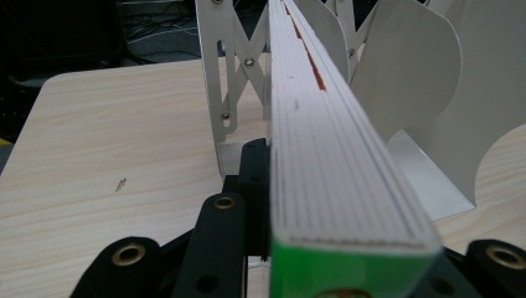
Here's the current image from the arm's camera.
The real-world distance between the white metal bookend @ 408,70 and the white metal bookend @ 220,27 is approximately 15.0 cm.
